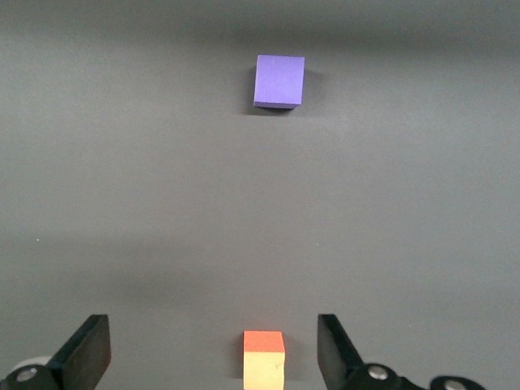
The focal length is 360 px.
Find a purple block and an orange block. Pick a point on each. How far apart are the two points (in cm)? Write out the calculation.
Purple block: pixel (279, 81), depth ≈ 46.3 cm
Orange block: pixel (264, 362), depth ≈ 51.7 cm
Offset in the image plane ≈ 39.2 cm
Depth offset = 51.7 − 46.3 = 5.4 cm
Total distance = √(offset in the image plane² + depth offset²) = √(39.2² + 5.4²) = 39.6 cm
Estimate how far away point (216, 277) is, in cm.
56.5
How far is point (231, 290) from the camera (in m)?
0.567
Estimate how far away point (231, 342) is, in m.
0.580
